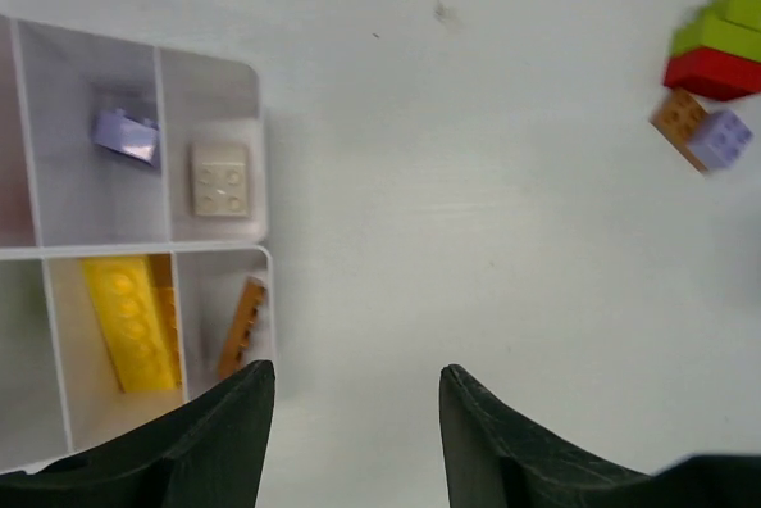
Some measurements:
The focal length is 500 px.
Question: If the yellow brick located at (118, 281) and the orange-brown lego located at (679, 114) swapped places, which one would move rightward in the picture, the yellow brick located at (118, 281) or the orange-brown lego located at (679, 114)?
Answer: the yellow brick

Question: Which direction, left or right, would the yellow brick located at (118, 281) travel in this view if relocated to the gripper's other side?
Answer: right

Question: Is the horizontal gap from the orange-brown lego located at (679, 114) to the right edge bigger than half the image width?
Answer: no

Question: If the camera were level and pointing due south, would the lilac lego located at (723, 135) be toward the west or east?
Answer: west

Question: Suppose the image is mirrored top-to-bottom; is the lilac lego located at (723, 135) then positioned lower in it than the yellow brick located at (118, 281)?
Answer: yes

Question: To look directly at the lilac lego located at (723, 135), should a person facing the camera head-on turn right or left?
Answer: left

